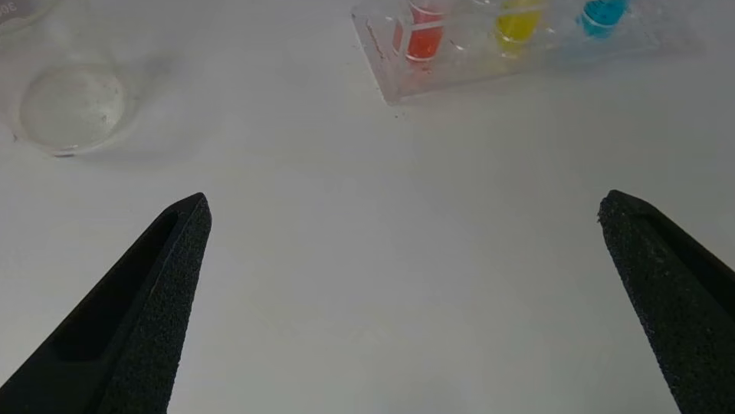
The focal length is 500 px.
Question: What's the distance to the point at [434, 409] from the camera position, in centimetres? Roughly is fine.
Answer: 27 centimetres

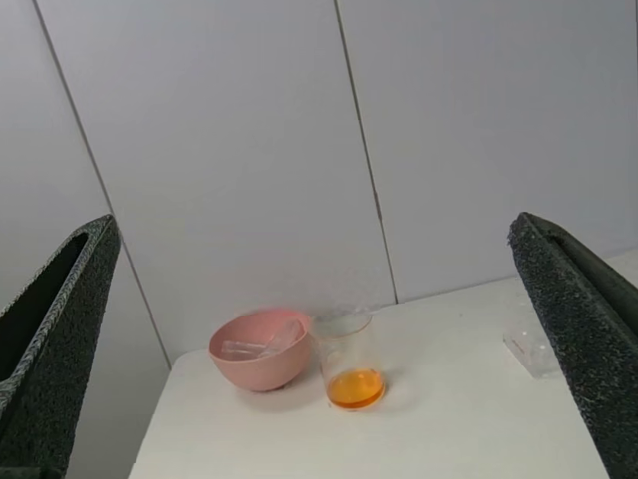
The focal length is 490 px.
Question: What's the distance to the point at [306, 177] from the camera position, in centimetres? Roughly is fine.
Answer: 75 centimetres

